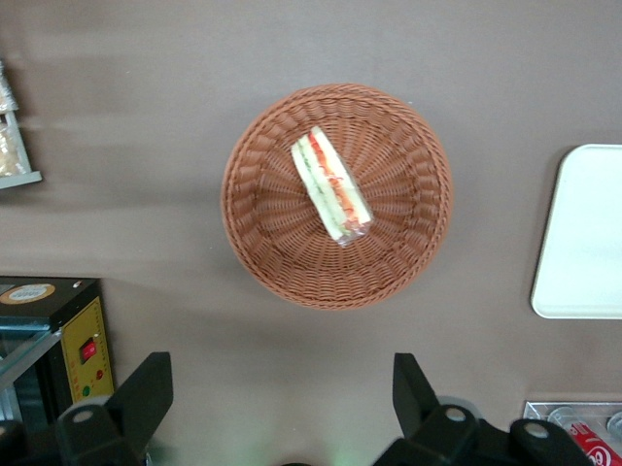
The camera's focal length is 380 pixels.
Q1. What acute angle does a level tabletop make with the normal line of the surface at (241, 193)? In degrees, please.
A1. 31 deg.

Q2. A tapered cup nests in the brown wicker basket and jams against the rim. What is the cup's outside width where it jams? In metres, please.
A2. 0.273 metres.

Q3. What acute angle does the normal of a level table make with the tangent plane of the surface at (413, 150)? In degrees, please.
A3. 28 deg.

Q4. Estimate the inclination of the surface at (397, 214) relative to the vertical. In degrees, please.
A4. 85 deg.

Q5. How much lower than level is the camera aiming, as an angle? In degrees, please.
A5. 73 deg.

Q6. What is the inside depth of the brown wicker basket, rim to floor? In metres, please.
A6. 0.048 metres.

